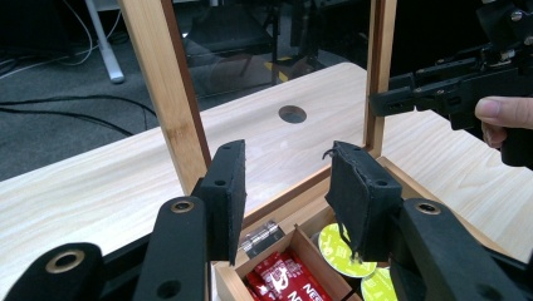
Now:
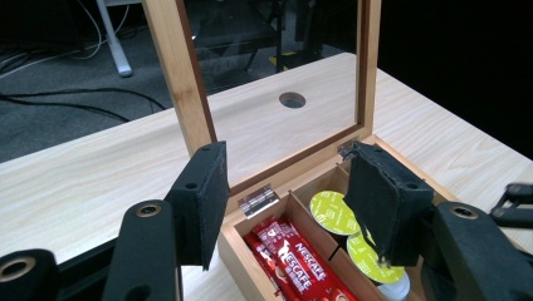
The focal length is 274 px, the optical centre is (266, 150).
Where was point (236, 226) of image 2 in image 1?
[238, 269]
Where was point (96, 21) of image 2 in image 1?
[86, 27]
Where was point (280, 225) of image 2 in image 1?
[286, 262]
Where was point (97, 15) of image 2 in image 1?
[88, 20]
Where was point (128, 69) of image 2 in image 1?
[120, 75]
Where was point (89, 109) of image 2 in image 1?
[80, 117]
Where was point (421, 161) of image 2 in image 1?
[429, 180]
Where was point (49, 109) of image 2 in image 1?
[38, 118]
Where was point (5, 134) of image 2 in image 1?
out of view
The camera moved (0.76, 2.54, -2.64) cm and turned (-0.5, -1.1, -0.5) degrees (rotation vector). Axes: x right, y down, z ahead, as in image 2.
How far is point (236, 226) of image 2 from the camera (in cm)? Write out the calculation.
Match in image 1: (238, 269)
Lens distortion: small
Corrected for the turn = (238, 269) rotated by (0.5, 1.1, 0.5) degrees = (242, 266)
Disparity in y = 266 - 226 = 40 px
Pixels from centre = 266 - 150 = 116 px
Depth = (focal length * move down - pixels from centre * move ahead) / disparity = (274 * 2.54 - 116 * (-2.64)) / 40 = (695.96 - (-306.24)) / 40 = 1002.2 / 40 = 25.1 cm
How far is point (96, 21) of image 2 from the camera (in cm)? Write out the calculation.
Match in image 1: (86, 27)
Lens distortion: small
Corrected for the turn = (86, 27) rotated by (0.5, 1.1, 0.5) degrees = (94, 24)
Disparity in y = 24 - 21 = 3 px, too small to triangulate
Depth by eye ~ 167.7 cm
